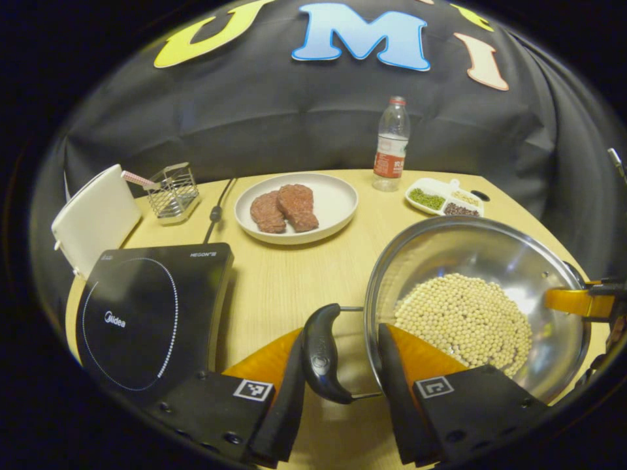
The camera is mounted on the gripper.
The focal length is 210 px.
Along the viewing direction, how far away is the black side handle at [321, 352]?
Answer: About 10.1 centimeters
Could you work out the distance between the black side handle at [321, 352] and the surface at [492, 296]?
Answer: About 23.2 centimeters
Estimate the camera's range to the surface at [492, 296].
Answer: About 17.7 centimeters
What's the camera's distance to the surface at [435, 180]?
Answer: About 41.3 centimeters
Out of the surface at [482, 328] and the surface at [302, 180], which one is the farther away?
Answer: The surface at [302, 180]
Depth reading at the surface at [389, 125]?
Answer: About 32.8 centimeters
